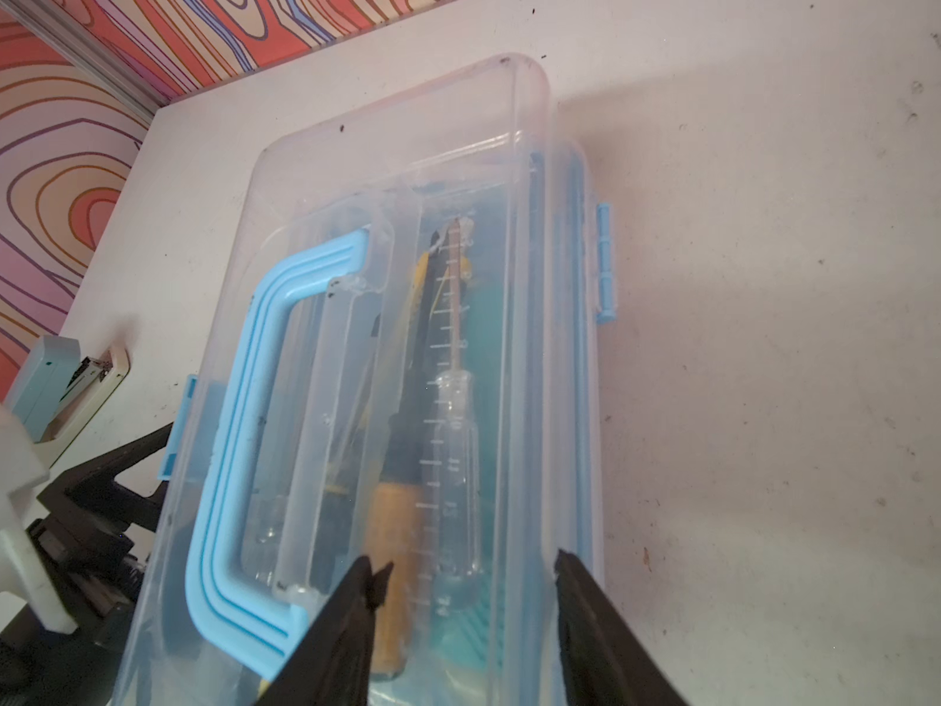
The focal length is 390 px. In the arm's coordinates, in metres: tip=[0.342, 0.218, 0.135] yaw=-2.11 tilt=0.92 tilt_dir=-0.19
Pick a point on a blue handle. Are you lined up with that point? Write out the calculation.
Blue handle: at (233, 458)
Spot straight below the gripper: (556, 545)
Gap right in the picture ≈ -0.080 m
Gap up in the picture ≈ 0.030 m
Picture right, in the arm's axes = (cos(yaw), sin(yaw)) = (cos(-2.11), sin(-2.11)) = (-0.513, -0.858)
Picture up, in the arm's axes = (-sin(yaw), cos(yaw)) = (0.858, -0.513)
Move = gap right × picture right + gap up × picture up = -0.080 × (-0.513, -0.858) + 0.030 × (0.858, -0.513) = (0.067, 0.053) m
Goal = tip + move = (0.342, 0.218) + (0.067, 0.053) = (0.409, 0.271) m
Length of the move = √(0.067² + 0.053²) = 0.085 m
Lined up (within 0.02 m)? 0.085 ≥ 0.02, so no
